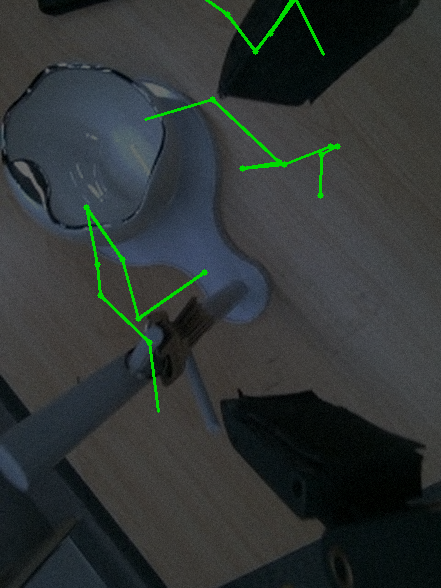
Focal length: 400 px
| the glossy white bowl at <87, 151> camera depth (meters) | 0.358 |
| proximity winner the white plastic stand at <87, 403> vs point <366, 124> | white plastic stand at <87, 403> |
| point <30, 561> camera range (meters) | 1.217 |
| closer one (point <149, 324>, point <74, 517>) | point <149, 324> |
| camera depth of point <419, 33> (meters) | 0.278 |
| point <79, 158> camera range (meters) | 0.352 |
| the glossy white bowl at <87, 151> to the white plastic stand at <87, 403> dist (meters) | 0.272 |
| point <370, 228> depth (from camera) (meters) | 0.317 |
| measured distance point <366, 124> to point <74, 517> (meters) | 1.521 |
